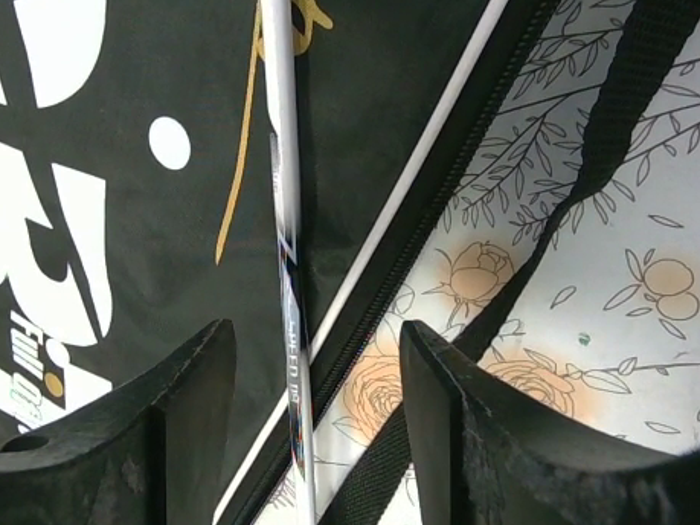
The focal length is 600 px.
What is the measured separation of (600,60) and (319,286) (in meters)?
0.09

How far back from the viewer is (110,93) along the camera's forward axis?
0.581 feet

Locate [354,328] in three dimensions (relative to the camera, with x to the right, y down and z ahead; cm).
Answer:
(0.1, 1.9, 17.2)

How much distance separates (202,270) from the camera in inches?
7.45

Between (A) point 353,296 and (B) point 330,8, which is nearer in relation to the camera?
(B) point 330,8

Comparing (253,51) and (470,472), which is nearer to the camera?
(470,472)

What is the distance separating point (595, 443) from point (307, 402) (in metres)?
0.12

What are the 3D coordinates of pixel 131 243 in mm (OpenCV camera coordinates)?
(-74, -6, 198)

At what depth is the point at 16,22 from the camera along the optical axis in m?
0.18

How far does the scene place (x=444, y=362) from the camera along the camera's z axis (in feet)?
0.36

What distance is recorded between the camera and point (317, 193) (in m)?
0.15

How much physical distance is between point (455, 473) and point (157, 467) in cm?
4.3

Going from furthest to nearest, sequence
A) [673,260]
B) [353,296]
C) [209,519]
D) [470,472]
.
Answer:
[353,296] > [673,260] > [209,519] > [470,472]

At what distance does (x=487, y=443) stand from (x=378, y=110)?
8.4 centimetres

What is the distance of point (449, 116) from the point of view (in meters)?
0.13

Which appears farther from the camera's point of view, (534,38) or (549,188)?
(549,188)

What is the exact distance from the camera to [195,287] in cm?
19.3

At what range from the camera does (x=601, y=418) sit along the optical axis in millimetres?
165

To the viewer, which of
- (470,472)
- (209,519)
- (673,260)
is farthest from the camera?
(673,260)

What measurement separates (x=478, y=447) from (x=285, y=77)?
9.5 cm

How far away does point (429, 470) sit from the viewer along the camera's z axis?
111mm

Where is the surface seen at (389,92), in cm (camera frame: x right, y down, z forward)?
(0.9, -3.8, 13.4)

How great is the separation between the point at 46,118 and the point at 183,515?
0.15m
